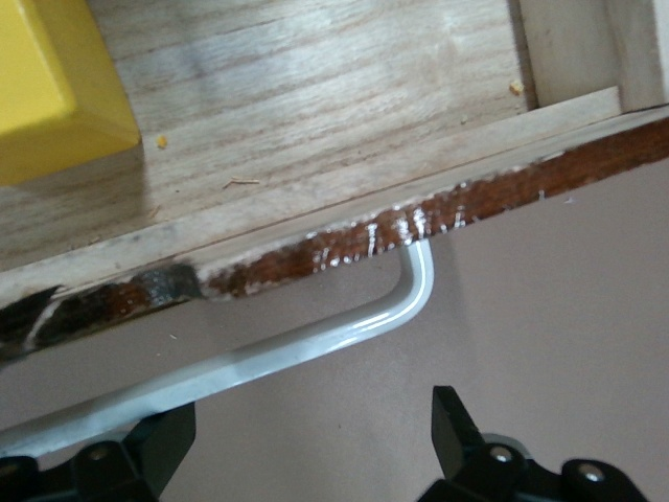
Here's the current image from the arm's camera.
What lateral offset separates the yellow block at column 47, row 94 from the gripper's fingertips? Tell me briefly.
=> 55 millimeters to the left.
What lateral offset separates the drawer at column 314, row 115 from the gripper's fingertips? Tell me briefly.
=> 2 millimeters to the right.
What lateral offset separates the handle at column 314, row 335 from the gripper's fingertips? Tell me briefly.
=> 3 millimeters to the right.
What's the depth to the handle at column 314, row 335? Tell me briefly.
=> I'd estimate 131 millimeters.
What's the z-distance of the yellow block at column 47, row 94 from the camera? Tell me briefly.
=> About 90 millimeters.
